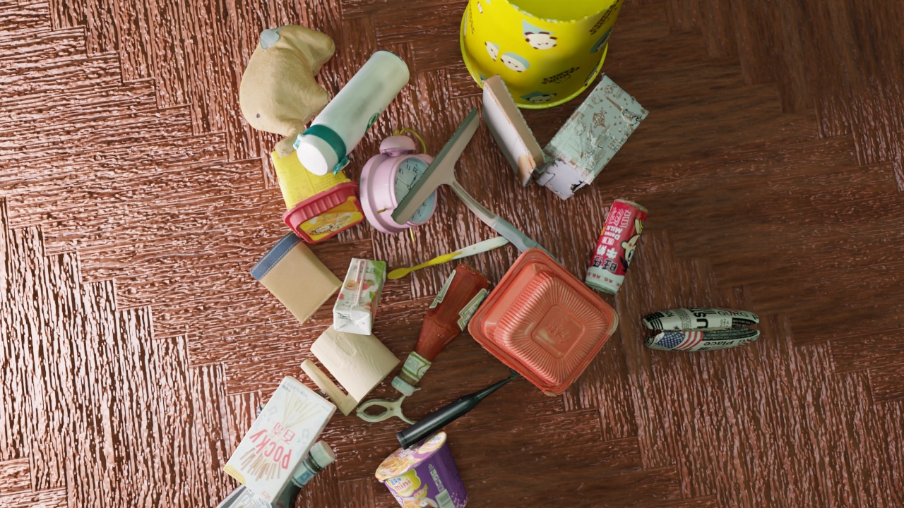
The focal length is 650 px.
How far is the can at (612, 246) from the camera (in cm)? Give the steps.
Opposite edges: (632, 201), (598, 291)
Real span ≈ 14.0 cm
Span in pixels = √((632 − 598)² + (291 − 201)²) = 96 px
Depth = focal length × real span / span in pixels = 650 × 14.0 / 96 = 94.8 cm
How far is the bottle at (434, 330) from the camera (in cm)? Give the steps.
Opposite edges: (477, 271), (397, 390)
Real span ≈ 20.8 cm
Span in pixels = √((477 − 397)² + (390 − 271)²) = 143 px
Depth = focal length × real span / span in pixels = 650 × 20.8 / 143 = 94.5 cm
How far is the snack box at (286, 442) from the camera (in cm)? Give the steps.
Opposite edges: (313, 391), (247, 491)
Real span ≈ 17.0 cm
Span in pixels = √((313 − 247)² + (491 − 391)²) = 120 px
Depth = focal length × real span / span in pixels = 650 × 17.0 / 120 = 92.1 cm
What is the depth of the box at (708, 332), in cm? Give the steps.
Opposite edges: (642, 321), (759, 321)
Real span ≈ 16.8 cm
Span in pixels = 759 − 642 = 117 px
Depth = focal length × real span / span in pixels = 650 × 16.8 / 117 = 93.3 cm
